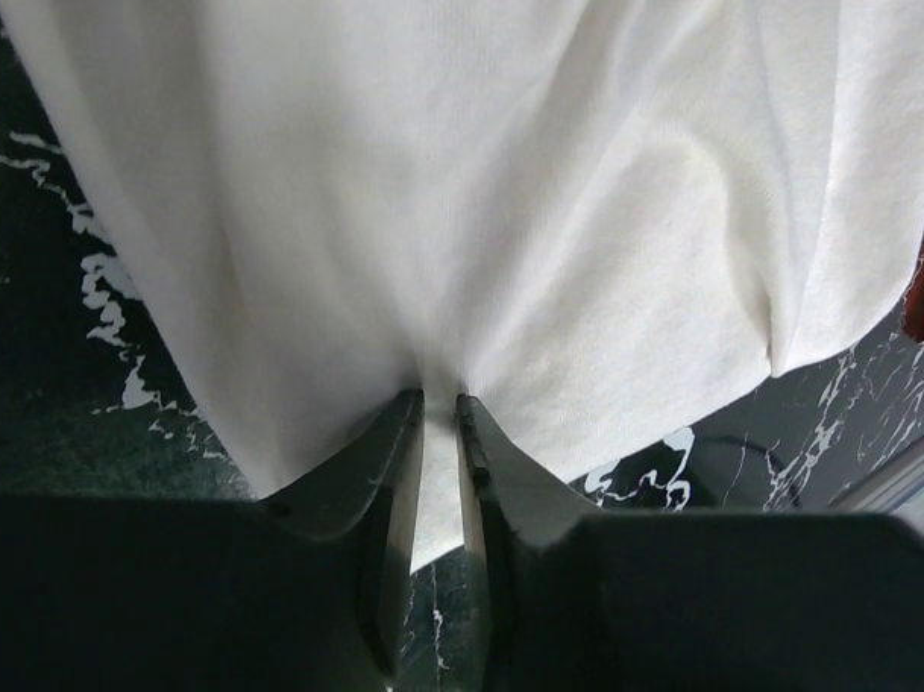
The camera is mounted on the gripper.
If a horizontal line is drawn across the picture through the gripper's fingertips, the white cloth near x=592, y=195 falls above it.
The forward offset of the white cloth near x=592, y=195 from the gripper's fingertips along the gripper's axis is 1.6 in.
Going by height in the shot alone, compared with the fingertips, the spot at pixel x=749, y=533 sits lower.
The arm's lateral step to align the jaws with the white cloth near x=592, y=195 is 1.6 in right.
